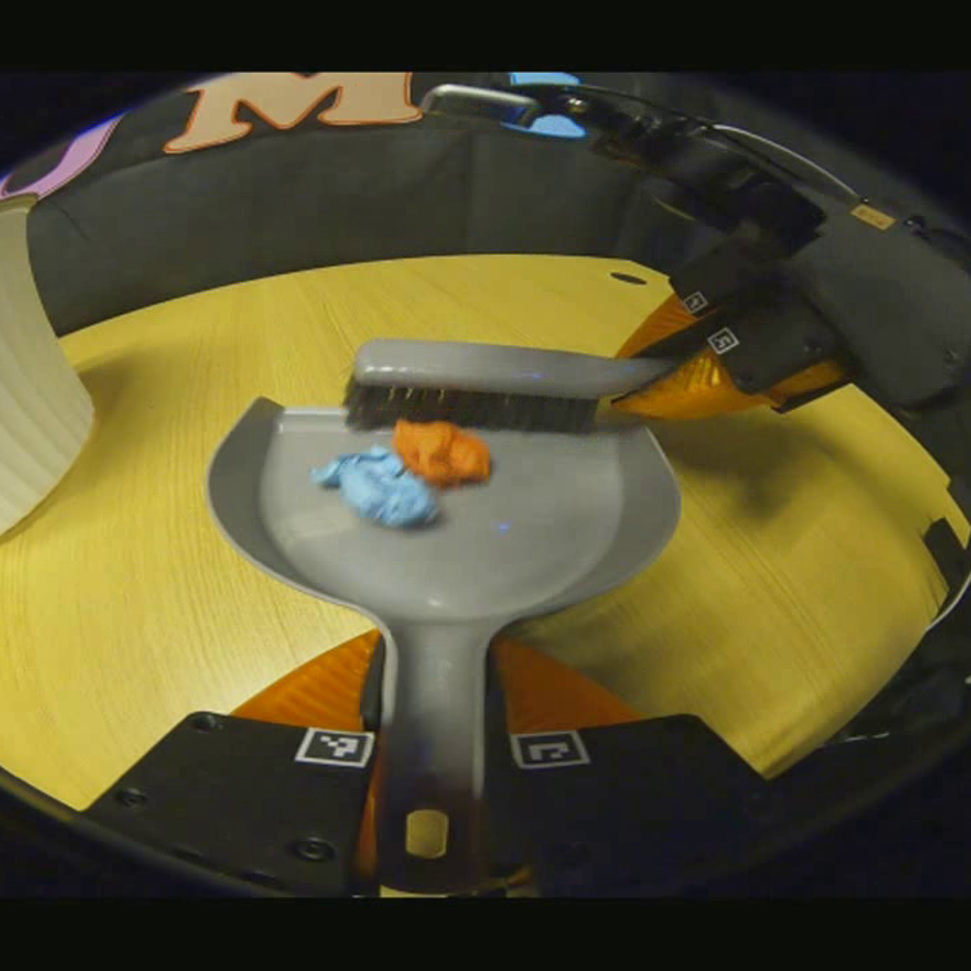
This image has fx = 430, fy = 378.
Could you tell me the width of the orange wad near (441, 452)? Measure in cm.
About 4.3 centimeters.
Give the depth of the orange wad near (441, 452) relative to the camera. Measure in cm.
The camera is 19.6 centimeters from the orange wad near (441, 452).
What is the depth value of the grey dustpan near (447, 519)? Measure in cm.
Somewhere near 19.5 centimeters.
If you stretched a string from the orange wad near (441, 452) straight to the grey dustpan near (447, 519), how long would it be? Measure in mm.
35 millimeters or so.
